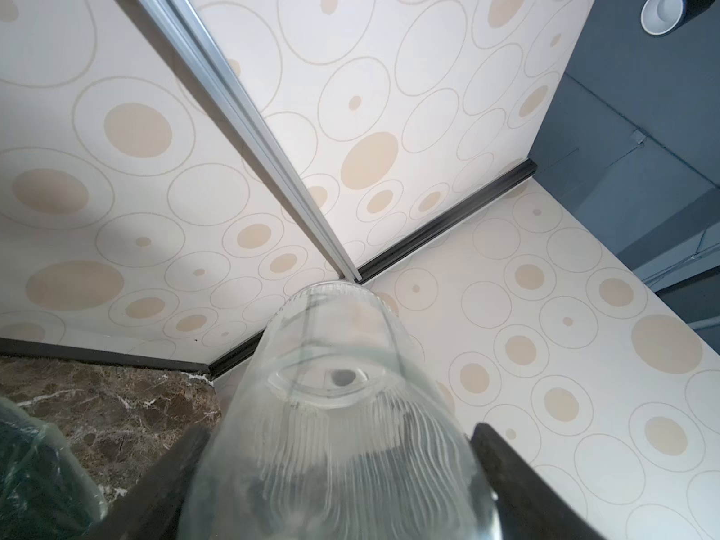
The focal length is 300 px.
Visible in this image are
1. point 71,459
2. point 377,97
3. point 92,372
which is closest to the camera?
point 71,459

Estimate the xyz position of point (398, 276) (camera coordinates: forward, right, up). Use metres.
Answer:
(0.784, 0.097, -0.016)

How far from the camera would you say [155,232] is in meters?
0.40

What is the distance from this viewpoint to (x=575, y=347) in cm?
65.7

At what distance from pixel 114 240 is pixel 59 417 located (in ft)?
0.78

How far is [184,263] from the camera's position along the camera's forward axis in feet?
1.55

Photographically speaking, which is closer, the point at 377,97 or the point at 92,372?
the point at 377,97

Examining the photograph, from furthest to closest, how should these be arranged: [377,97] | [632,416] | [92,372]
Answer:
[632,416] → [92,372] → [377,97]

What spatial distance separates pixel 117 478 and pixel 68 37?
1.650 ft

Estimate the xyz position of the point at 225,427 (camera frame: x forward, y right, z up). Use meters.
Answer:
(0.075, -0.034, -0.038)

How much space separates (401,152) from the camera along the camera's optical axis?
0.53 m

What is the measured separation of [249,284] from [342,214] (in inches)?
9.15

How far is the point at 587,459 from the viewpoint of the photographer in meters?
0.59

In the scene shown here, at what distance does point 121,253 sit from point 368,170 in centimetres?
39.1

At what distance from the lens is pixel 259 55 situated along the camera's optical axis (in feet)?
0.97

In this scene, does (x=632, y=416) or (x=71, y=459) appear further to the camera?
(x=632, y=416)

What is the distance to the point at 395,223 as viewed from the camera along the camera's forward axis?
708 mm

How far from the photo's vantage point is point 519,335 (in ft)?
2.25

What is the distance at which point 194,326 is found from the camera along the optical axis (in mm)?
622

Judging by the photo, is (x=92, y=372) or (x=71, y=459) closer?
(x=71, y=459)

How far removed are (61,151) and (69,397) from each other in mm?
330

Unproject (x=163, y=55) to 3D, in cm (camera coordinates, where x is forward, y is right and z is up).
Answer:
(25.7, -17.6, 18.0)

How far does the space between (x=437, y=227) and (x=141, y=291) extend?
2.137 ft
